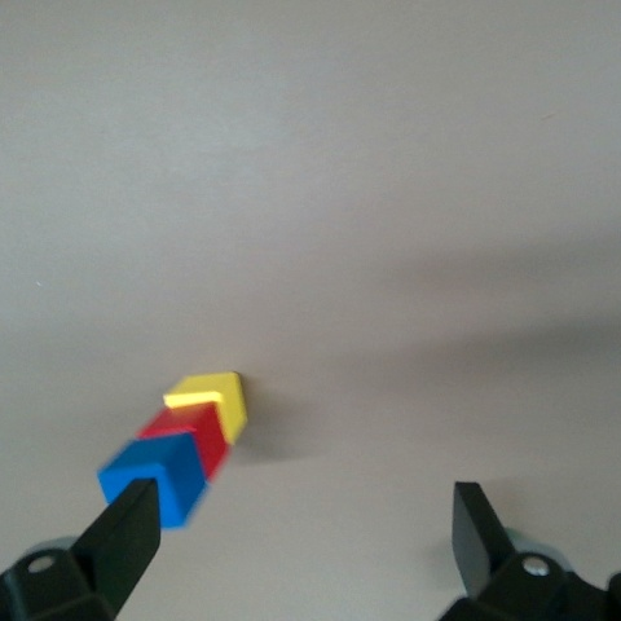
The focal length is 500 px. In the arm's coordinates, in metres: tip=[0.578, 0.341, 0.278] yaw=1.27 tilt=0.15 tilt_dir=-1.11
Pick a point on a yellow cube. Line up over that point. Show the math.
Yellow cube: at (219, 387)
Where the gripper would land: (364, 310)
Offset right in the picture ≈ -0.124 m
Offset up in the picture ≈ -0.063 m
Picture right, in the arm's axes = (cos(yaw), sin(yaw)) = (cos(1.27), sin(1.27)) = (0.296, 0.955)
Picture up, in the arm's axes = (-sin(yaw), cos(yaw)) = (-0.955, 0.296)
Move = offset right × picture right + offset up × picture up = -0.124 × (0.296, 0.955) + (-0.063) × (-0.955, 0.296) = (0.023, -0.137) m
Target = tip + move = (0.578, 0.341) + (0.023, -0.137) = (0.601, 0.204) m
Distance to move = √(0.023² + (-0.137)²) = 0.139 m
Already lined up (within 0.02 m)? 0.139 ≥ 0.02, so no
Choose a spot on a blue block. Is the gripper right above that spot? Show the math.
Blue block: at (167, 458)
Where the gripper would land: (364, 310)
Offset right in the picture ≈ -0.123 m
Offset up in the picture ≈ -0.072 m
Picture right, in the arm's axes = (cos(yaw), sin(yaw)) = (cos(1.27), sin(1.27)) = (0.296, 0.955)
Picture up, in the arm's axes = (-sin(yaw), cos(yaw)) = (-0.955, 0.296)
Move = offset right × picture right + offset up × picture up = -0.123 × (0.296, 0.955) + (-0.072) × (-0.955, 0.296) = (0.032, -0.139) m
Target = tip + move = (0.578, 0.341) + (0.032, -0.139) = (0.610, 0.202) m
Distance to move = √(0.032² + (-0.139)²) = 0.143 m
Lined up (within 0.02 m)? 0.143 ≥ 0.02, so no
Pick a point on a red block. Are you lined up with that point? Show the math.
Red block: at (193, 419)
Where the gripper would land: (364, 310)
Offset right in the picture ≈ -0.127 m
Offset up in the picture ≈ -0.070 m
Picture right, in the arm's axes = (cos(yaw), sin(yaw)) = (cos(1.27), sin(1.27)) = (0.296, 0.955)
Picture up, in the arm's axes = (-sin(yaw), cos(yaw)) = (-0.955, 0.296)
Move = offset right × picture right + offset up × picture up = -0.127 × (0.296, 0.955) + (-0.070) × (-0.955, 0.296) = (0.029, -0.142) m
Target = tip + move = (0.578, 0.341) + (0.029, -0.142) = (0.607, 0.199) m
Distance to move = √(0.029² + (-0.142)²) = 0.145 m
Lined up (within 0.02 m)? 0.145 ≥ 0.02, so no
